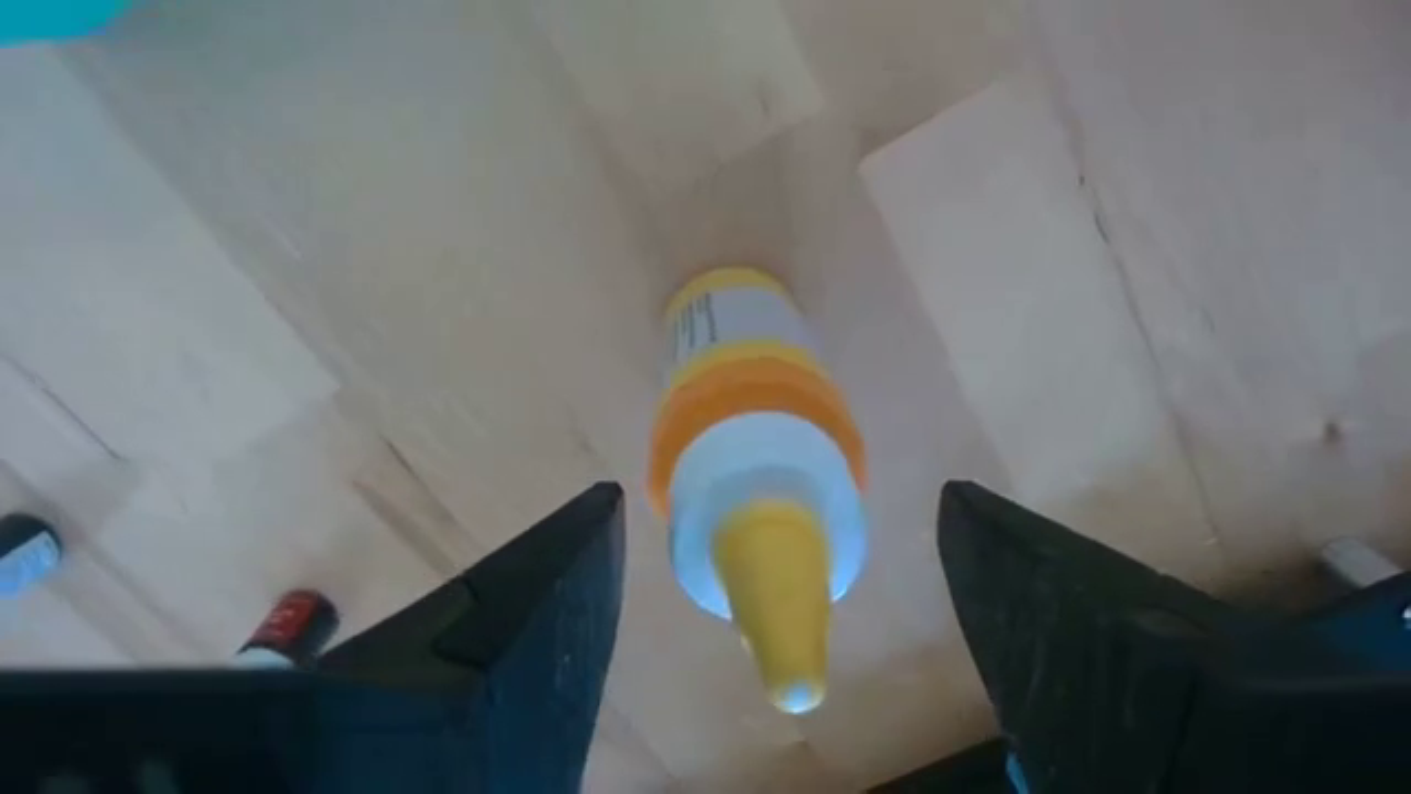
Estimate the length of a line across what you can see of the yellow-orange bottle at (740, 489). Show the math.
Physical span ~ 3.2 cm
Opposite edges: (649, 489), (860, 489)
Span in pixels = 860 - 649 = 211 px
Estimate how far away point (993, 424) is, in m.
0.19
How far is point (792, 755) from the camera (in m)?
0.23
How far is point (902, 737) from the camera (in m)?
0.23
